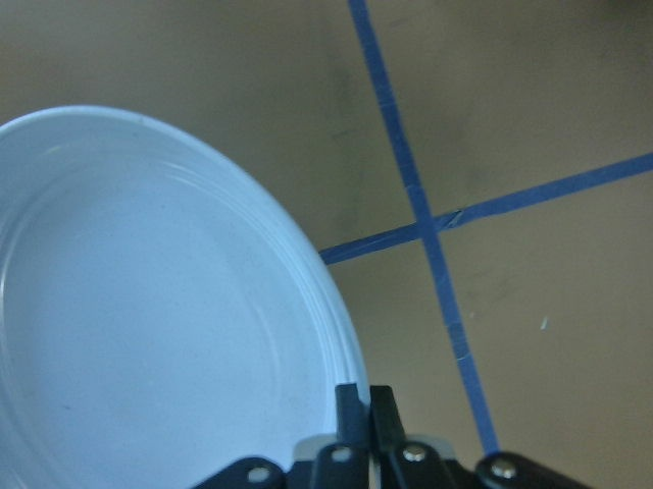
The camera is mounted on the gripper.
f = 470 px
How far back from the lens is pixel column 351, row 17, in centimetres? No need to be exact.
roughly 28 centimetres

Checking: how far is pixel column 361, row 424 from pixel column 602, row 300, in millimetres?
roughly 215 millimetres

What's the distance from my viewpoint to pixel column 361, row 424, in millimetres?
roughly 132 millimetres

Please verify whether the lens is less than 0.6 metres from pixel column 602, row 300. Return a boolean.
true

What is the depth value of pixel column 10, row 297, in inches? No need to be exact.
roughly 8 inches

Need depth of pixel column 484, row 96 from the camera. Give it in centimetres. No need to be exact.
roughly 28 centimetres

